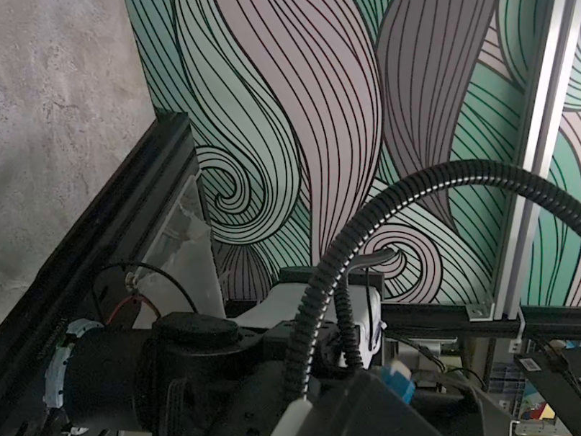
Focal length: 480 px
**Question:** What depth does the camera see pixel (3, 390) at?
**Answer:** 27.3 centimetres

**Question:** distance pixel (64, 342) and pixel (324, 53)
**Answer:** 36.8 centimetres

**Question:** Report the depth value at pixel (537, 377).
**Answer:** 68.8 centimetres

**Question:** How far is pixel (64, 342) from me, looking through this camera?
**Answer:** 31.5 centimetres

